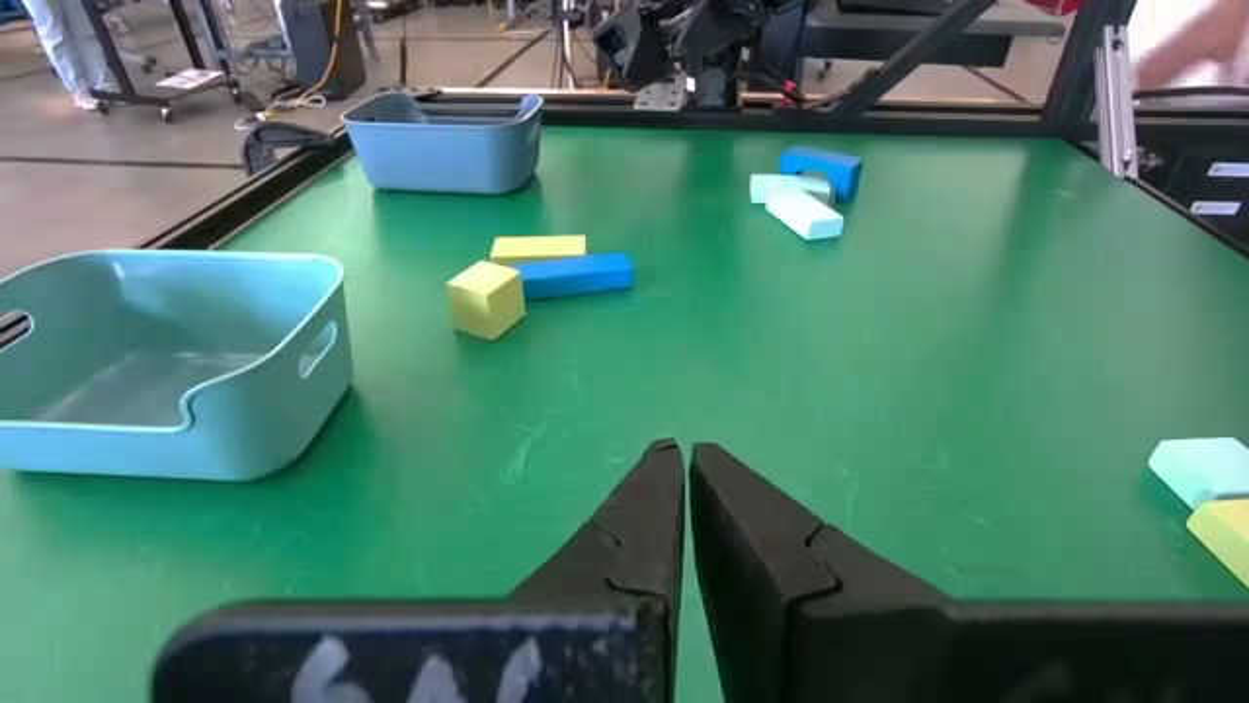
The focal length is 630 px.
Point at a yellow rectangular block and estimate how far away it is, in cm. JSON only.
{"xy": [483, 291], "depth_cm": 40.0}
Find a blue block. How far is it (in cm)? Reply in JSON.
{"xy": [600, 272], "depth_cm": 45.6}
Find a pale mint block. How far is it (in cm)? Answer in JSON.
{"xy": [1199, 467], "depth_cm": 29.5}
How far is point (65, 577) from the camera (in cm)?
27.2
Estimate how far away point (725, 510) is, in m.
0.08
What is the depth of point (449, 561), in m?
0.28
